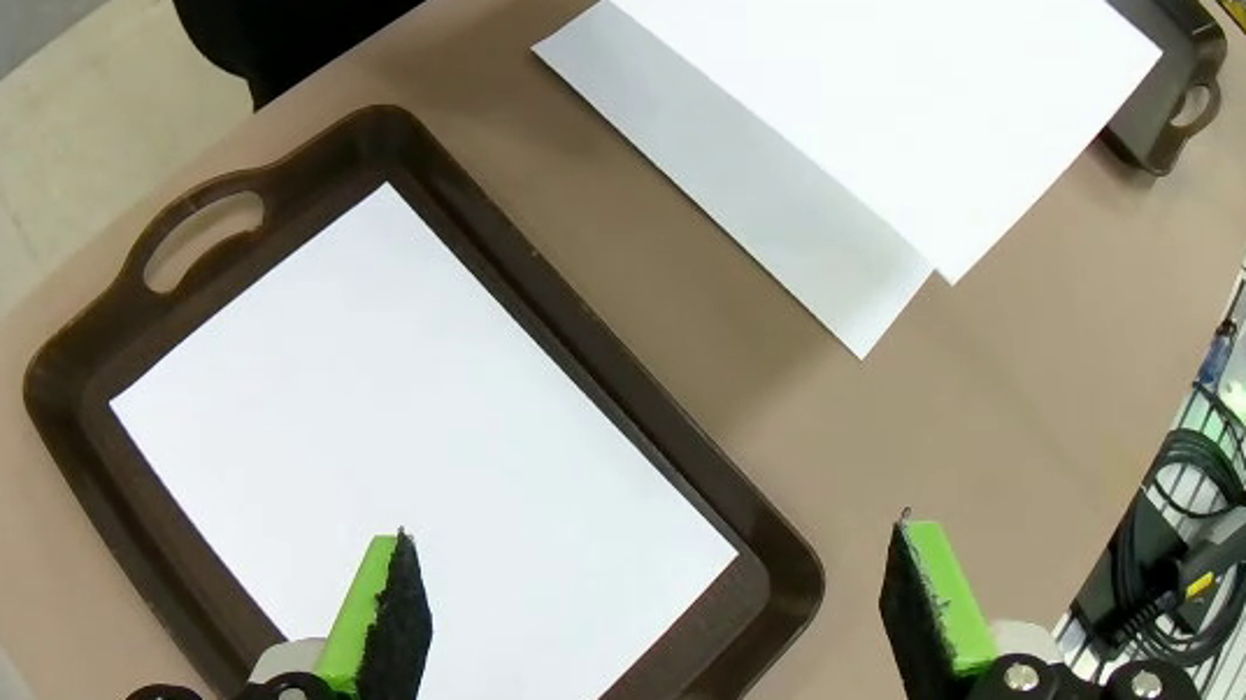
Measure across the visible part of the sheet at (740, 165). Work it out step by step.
Actual span ≈ 29.4 cm
Endpoints: (582, 15), (897, 314)
Apparent span = √((897 − 582)² + (314 − 15)²) = 434 px
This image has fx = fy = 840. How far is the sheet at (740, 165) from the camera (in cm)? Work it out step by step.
Depth = focal length × actual span / apparent span = 840 × 29.4 / 434 = 56.9 cm
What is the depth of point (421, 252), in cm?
47.5
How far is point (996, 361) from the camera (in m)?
0.532
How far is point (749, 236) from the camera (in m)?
0.526
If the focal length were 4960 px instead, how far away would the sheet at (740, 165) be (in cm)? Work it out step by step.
Depth = focal length × actual span / apparent span = 4960 × 29.4 / 434 = 336.0 cm
